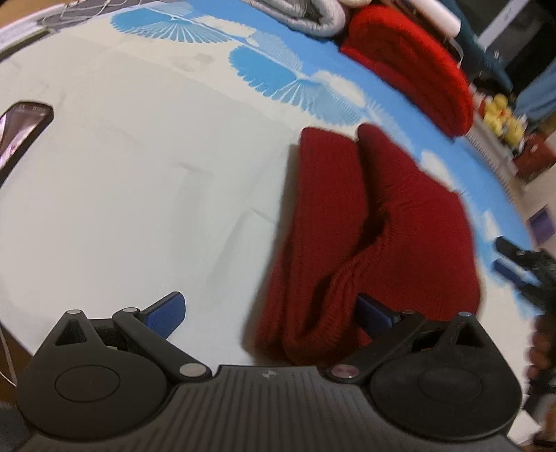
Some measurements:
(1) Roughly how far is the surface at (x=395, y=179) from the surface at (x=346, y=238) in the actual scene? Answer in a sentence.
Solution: distance from the surface at (x=395, y=179) to the surface at (x=346, y=238) is roughly 0.086 meters
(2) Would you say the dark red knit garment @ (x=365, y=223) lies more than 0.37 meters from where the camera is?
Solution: No
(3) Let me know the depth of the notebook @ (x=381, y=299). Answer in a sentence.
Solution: I can't answer that: there isn't a notebook in the photo.
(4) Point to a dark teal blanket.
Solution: I don't see the dark teal blanket anywhere in the frame.
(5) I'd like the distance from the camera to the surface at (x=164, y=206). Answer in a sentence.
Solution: Seen from the camera, the surface at (x=164, y=206) lies at a depth of 0.202 meters.
